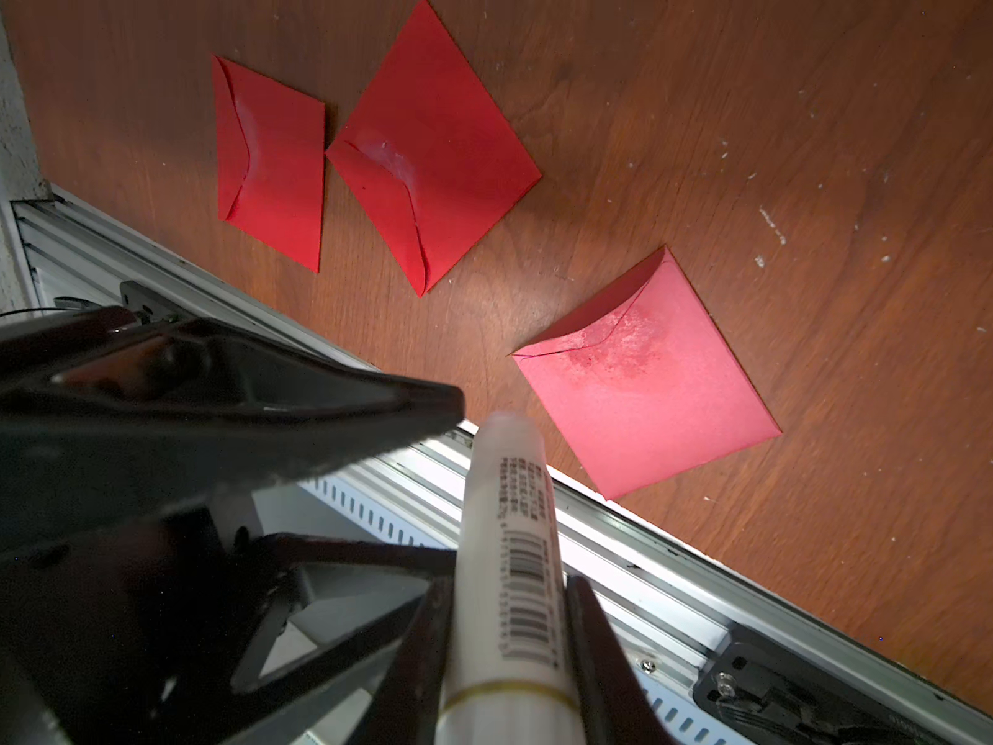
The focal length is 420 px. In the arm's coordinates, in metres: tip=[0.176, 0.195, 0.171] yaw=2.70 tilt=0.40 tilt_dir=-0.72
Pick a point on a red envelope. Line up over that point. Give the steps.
Red envelope: pixel (632, 370)
Spot straight below the gripper: (626, 365)
Error right in the image ≈ 0.004 m
Error up in the image ≈ -0.003 m
Image right, in the arm's axes = (cos(yaw), sin(yaw)) = (cos(2.70), sin(2.70)) = (-0.904, 0.427)
Image up, in the arm's axes = (-sin(yaw), cos(yaw)) = (-0.427, -0.904)
Move = error right · image right + error up · image up = 0.004 · (-0.904, 0.427) + (-0.003) · (-0.427, -0.904) = (-0.002, 0.004) m
Target = tip + move = (0.176, 0.195) + (-0.002, 0.004) = (0.174, 0.199) m
Length of the move = √((-0.002)² + 0.004²) = 0.004 m
Lined up before the move (within 0.02 m)? 0.004 < 0.02, so yes
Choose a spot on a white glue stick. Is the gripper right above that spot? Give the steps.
White glue stick: pixel (507, 702)
Spot straight below the gripper: (626, 365)
Error right in the image ≈ 0.009 m (as if seen from straight overhead; perspective puts the point's pixel left of the landing spot)
Error up in the image ≈ 0.012 m (as if seen from straight overhead; perspective puts the point's pixel below the landing spot)
Image right, in the arm's axes = (cos(yaw), sin(yaw)) = (cos(2.70), sin(2.70)) = (-0.904, 0.427)
Image up, in the arm's axes = (-sin(yaw), cos(yaw)) = (-0.427, -0.904)
Move = error right · image right + error up · image up = 0.009 · (-0.904, 0.427) + 0.012 · (-0.427, -0.904) = (-0.013, -0.007) m
Target = tip + move = (0.176, 0.195) + (-0.013, -0.007) = (0.163, 0.188) m
Length of the move = √((-0.013)² + (-0.007)²) = 0.015 m
Lined up (within 0.02 m)? 0.015 < 0.02, so yes
